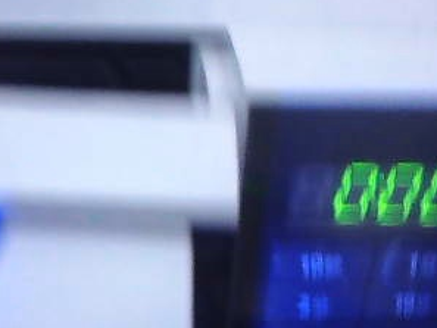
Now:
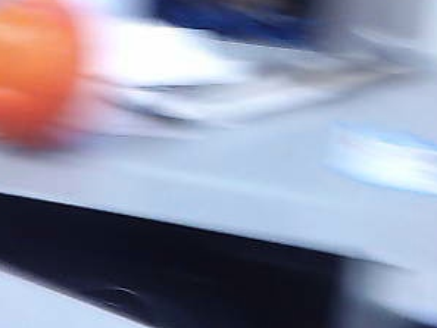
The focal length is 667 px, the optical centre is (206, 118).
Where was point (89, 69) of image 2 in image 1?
out of view
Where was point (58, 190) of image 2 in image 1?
out of view
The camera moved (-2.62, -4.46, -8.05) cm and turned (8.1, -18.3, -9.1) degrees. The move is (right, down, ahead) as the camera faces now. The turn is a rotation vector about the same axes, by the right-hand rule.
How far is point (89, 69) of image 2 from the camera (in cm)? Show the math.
Same point in image 1: out of view, so can't triangulate
Depth ≈ 31.2 cm
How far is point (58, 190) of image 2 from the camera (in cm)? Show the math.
Same point in image 1: out of view, so can't triangulate
Depth ≈ 28.5 cm
